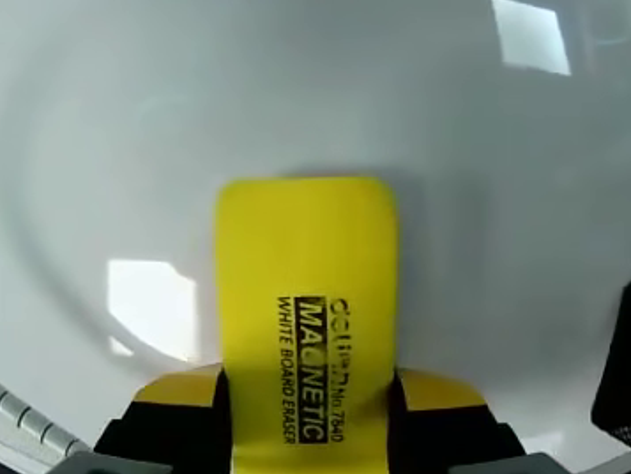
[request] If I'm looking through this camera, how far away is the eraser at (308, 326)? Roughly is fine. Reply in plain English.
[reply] It's 9 centimeters away.
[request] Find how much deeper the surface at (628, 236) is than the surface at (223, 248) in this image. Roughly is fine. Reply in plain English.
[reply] 3 centimeters more distance.
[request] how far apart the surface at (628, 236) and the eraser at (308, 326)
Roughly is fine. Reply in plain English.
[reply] It comes to 15 centimeters.
